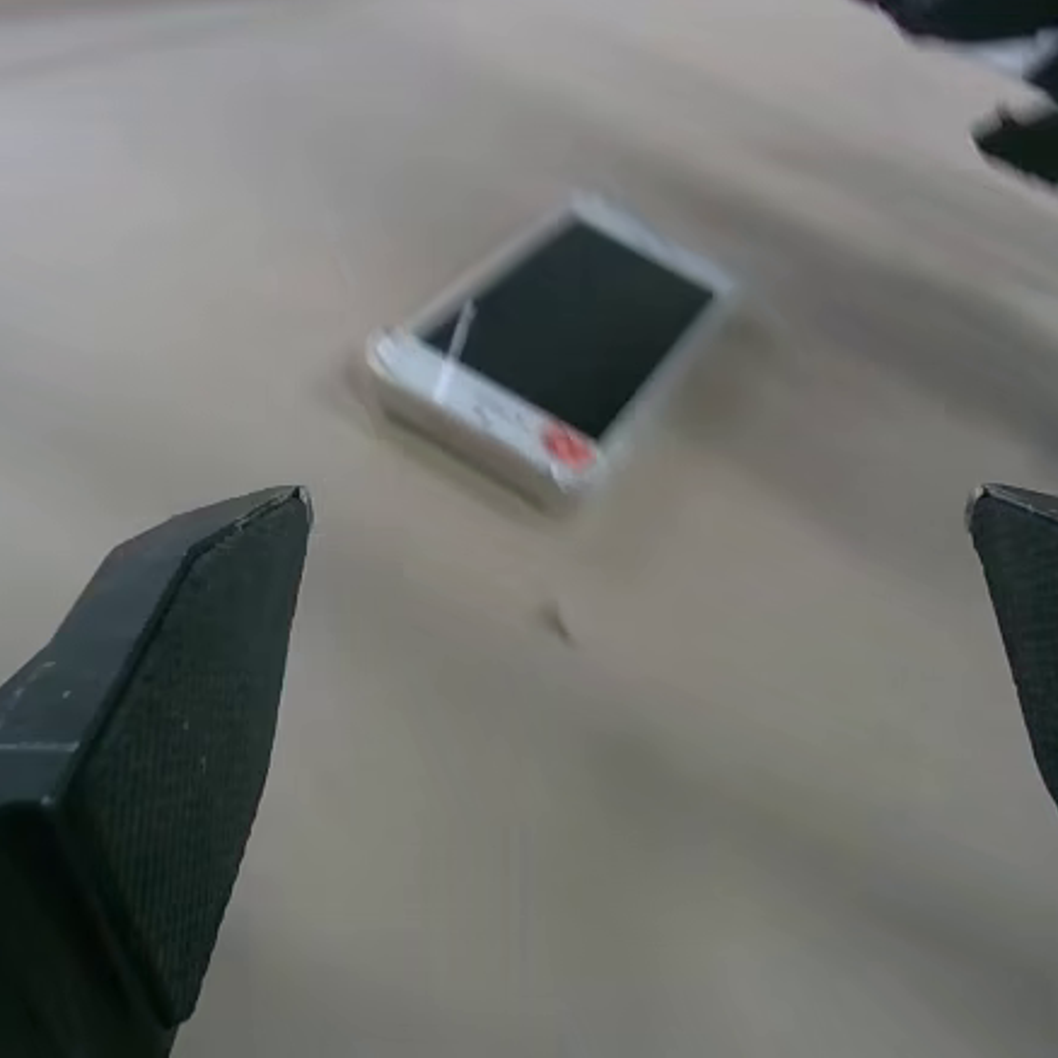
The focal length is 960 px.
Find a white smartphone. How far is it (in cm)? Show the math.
Pixel: (535, 370)
Endpoints: (464, 275), (649, 411)
Apparent span = sqrt((649 - 464)^2 + (411 - 275)^2) = 230 px
Real span: about 5.7 cm
Distance = focal length * real span / apparent span = 960 * 5.7 / 230 = 23.8 cm
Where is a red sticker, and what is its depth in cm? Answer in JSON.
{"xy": [561, 440], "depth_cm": 20.4}
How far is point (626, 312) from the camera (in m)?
0.252
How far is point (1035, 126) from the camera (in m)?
0.268
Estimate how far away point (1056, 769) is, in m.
0.084
